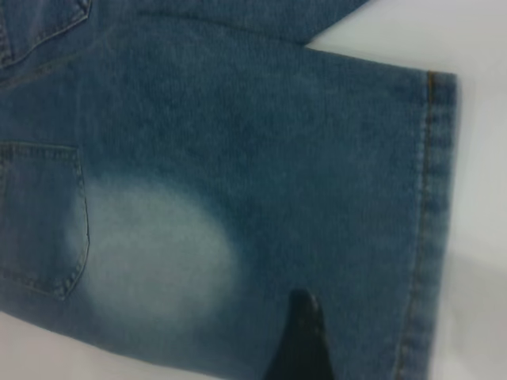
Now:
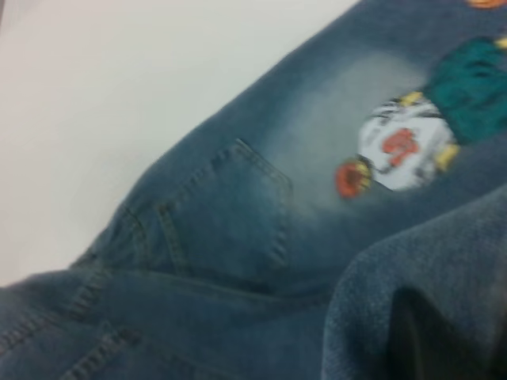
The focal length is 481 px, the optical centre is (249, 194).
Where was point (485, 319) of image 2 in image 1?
on the gripper
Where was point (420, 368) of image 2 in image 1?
on the gripper
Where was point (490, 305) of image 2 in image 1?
on the gripper
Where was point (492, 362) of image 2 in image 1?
on the gripper
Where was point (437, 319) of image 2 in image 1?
on the gripper
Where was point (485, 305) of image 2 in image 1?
on the gripper
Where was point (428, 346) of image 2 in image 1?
on the gripper
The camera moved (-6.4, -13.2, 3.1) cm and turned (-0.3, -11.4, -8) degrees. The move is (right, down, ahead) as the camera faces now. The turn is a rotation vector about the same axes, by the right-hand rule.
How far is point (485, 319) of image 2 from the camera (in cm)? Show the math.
In image 1: it moves with the camera, so can't triangulate
Depth by eye ~ 11.0 cm
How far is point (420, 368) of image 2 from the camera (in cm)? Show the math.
In image 1: it moves with the camera, so can't triangulate
Depth by eye ~ 8.8 cm
